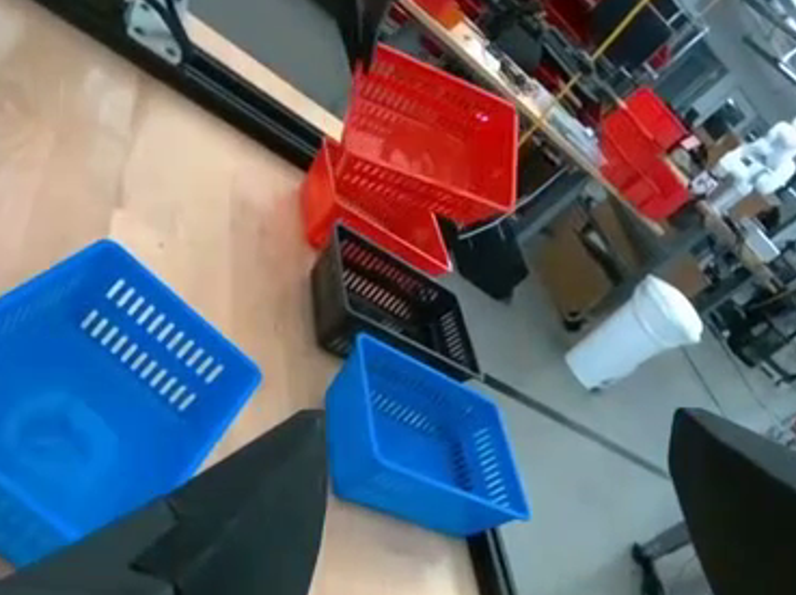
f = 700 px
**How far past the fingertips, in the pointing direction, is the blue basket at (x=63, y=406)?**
21.9 cm forward.

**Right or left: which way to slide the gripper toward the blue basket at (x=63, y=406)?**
left

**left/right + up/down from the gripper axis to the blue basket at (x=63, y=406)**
20.1 cm left, then 11.2 cm down.

